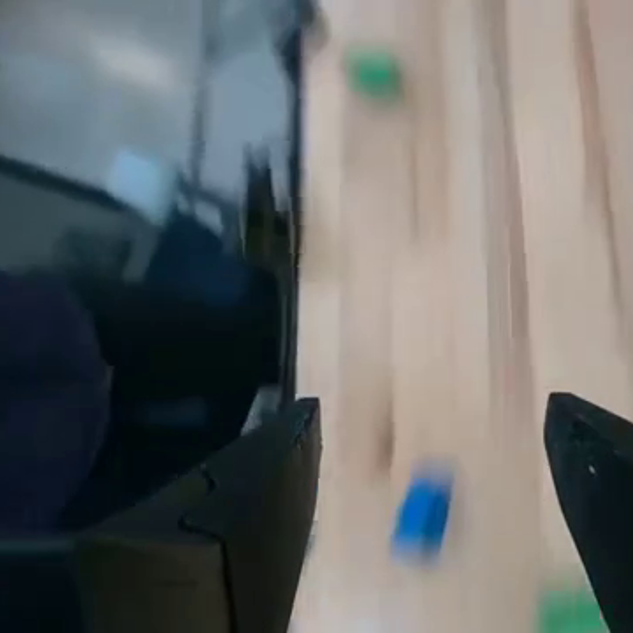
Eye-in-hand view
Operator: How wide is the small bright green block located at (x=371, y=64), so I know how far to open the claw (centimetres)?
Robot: about 3.8 cm
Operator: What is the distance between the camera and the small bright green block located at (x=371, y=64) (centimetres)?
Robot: about 39.1 cm
